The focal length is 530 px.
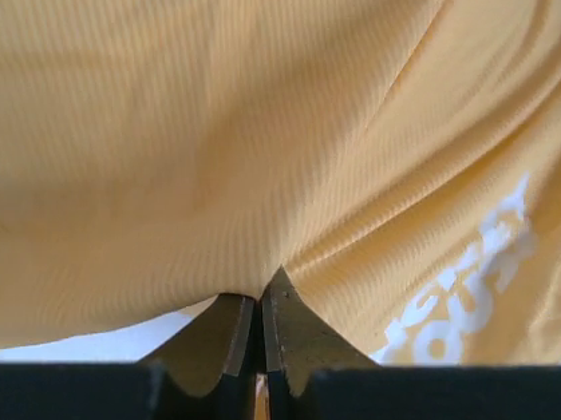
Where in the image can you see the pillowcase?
(236, 119)

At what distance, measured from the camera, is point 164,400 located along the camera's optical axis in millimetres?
36

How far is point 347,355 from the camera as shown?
81 mm

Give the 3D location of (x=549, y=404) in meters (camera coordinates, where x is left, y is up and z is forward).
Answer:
(-0.016, -0.012, 0.032)

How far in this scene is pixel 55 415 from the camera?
31mm

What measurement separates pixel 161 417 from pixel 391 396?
1.6cm

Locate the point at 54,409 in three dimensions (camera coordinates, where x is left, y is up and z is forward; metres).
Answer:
(0.014, -0.012, 0.032)

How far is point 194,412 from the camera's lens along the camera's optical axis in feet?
0.150

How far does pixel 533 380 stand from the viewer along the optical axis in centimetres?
3.4

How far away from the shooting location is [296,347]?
0.275 ft

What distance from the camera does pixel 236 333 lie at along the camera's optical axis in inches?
3.57

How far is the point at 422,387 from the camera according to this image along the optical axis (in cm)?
3.3
